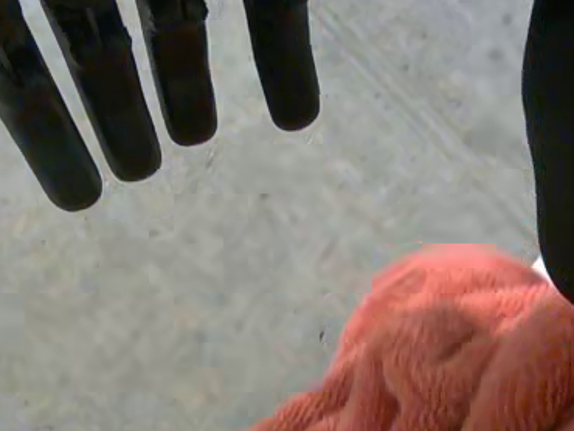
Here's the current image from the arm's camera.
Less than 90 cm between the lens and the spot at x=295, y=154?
yes

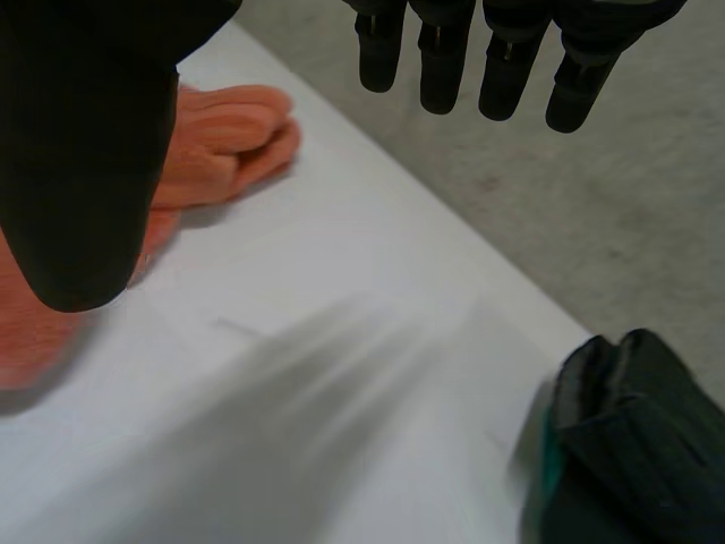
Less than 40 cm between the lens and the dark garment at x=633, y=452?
yes

